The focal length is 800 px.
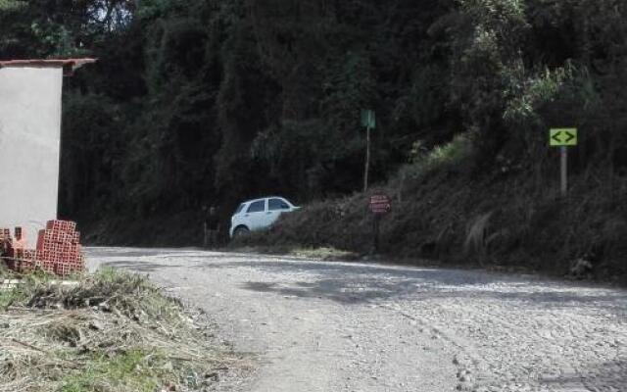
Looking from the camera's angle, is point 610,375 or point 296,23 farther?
point 296,23

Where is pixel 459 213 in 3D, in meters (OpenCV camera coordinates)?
(3.90, 0.46, 21.28)

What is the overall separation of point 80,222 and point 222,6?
16444mm

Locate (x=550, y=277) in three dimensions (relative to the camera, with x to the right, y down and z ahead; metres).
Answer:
(4.79, 1.66, 16.19)

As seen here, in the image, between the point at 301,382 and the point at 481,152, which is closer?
the point at 301,382

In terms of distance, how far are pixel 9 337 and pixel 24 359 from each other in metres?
0.55

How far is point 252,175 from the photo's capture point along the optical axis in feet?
116

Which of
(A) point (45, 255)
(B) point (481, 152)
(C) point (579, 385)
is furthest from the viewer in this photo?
(B) point (481, 152)

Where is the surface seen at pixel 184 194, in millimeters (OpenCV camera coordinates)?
(-6521, -74, 40438)

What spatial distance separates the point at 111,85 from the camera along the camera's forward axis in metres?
47.1

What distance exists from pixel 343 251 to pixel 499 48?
286 inches

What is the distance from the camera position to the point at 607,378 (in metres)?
7.21

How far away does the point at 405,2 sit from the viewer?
31.8m

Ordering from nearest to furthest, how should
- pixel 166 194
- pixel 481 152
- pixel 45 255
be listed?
pixel 45 255 → pixel 481 152 → pixel 166 194

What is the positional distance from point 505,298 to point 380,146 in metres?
17.5

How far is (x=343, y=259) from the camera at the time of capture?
21562 mm

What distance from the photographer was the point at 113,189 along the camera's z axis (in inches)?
1779

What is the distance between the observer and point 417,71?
2973 centimetres

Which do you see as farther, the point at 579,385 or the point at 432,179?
the point at 432,179

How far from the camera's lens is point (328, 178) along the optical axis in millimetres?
30234

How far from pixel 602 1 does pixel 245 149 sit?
59.8 ft

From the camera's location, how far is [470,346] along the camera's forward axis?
28.7ft

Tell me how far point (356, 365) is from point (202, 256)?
13.1 metres
